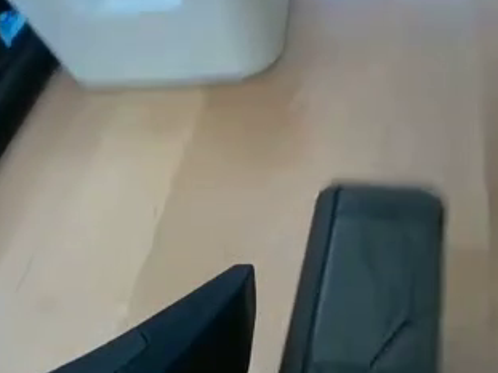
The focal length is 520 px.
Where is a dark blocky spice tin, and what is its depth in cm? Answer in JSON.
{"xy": [364, 306], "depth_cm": 11.2}
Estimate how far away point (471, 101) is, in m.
0.252
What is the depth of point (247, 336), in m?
0.098
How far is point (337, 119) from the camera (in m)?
0.255
